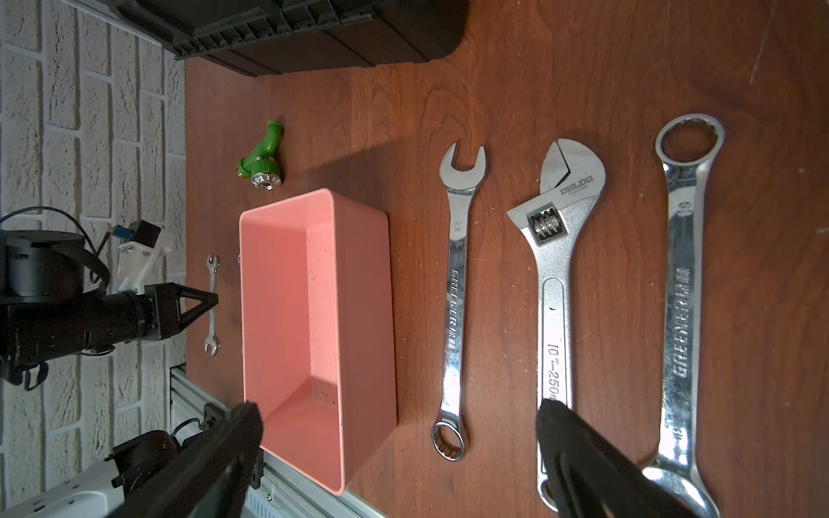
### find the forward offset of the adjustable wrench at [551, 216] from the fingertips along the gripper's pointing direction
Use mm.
~131 mm

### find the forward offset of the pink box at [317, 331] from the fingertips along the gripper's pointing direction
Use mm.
~226 mm

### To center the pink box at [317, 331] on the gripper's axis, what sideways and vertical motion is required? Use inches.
4.4 in to the left / 6.1 in down

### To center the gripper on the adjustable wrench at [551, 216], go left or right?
Right

